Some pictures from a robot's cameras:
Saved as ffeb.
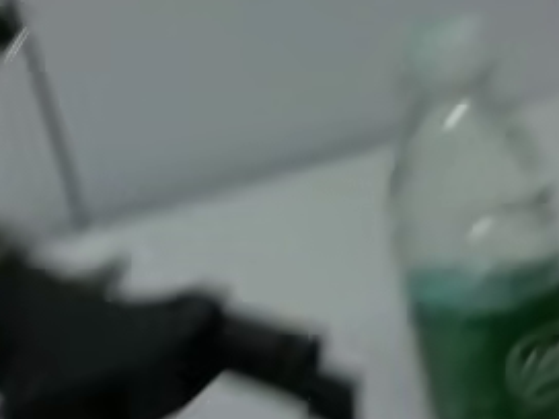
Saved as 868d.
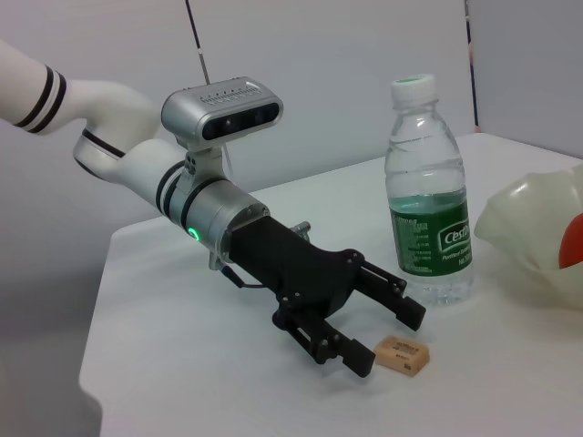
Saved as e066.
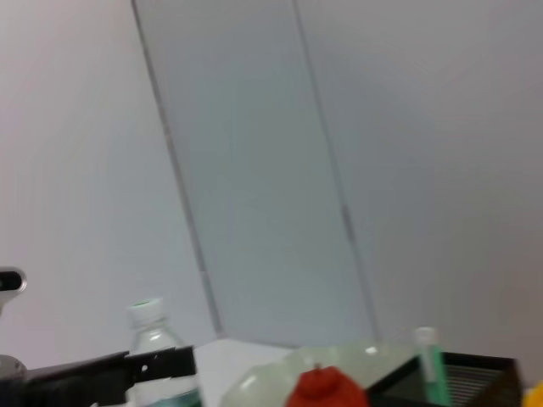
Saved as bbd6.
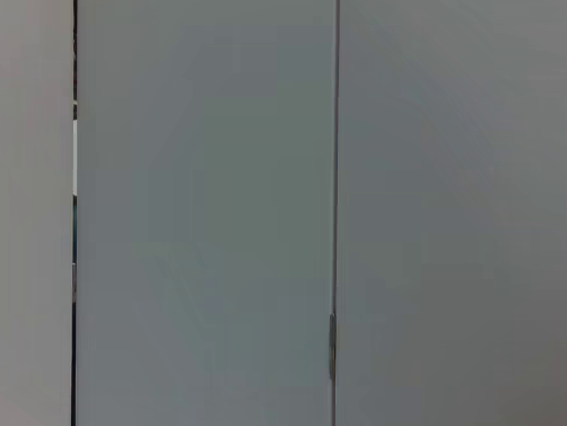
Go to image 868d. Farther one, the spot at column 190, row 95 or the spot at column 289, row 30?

spot at column 289, row 30

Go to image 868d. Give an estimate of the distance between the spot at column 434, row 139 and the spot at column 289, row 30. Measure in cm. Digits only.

46.0

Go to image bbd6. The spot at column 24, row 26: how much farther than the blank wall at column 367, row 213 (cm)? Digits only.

27.6

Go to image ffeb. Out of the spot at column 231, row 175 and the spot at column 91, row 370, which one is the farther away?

spot at column 231, row 175

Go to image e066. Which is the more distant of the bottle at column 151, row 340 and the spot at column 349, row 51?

spot at column 349, row 51

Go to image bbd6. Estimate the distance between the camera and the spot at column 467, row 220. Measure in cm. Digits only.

41.9

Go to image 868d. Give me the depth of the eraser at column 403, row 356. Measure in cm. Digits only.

37.5

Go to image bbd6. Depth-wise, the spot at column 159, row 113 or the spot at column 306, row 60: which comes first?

spot at column 306, row 60

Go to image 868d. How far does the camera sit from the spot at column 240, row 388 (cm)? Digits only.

39.8

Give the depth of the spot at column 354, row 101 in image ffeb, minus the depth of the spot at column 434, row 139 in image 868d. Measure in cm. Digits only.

48.0

